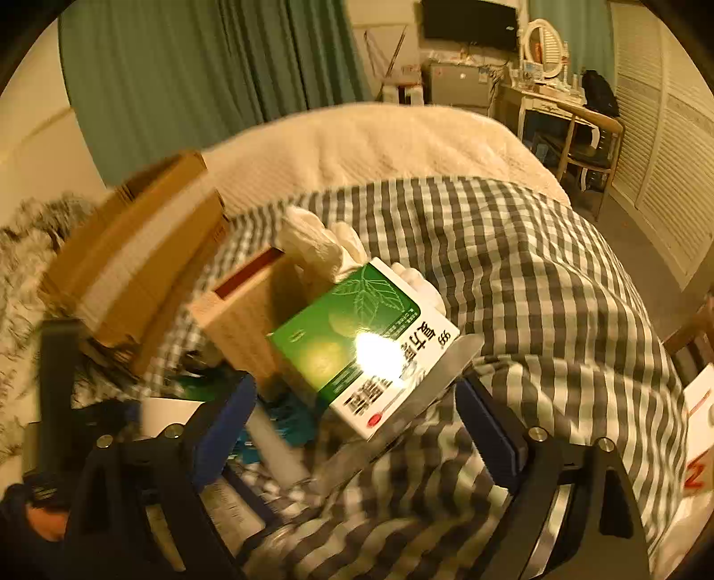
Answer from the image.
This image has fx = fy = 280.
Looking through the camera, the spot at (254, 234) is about 13.5 inches away.
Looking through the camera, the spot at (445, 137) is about 16.3 inches away.
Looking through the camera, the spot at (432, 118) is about 17.9 inches away.
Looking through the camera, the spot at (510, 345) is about 6.6 inches away.
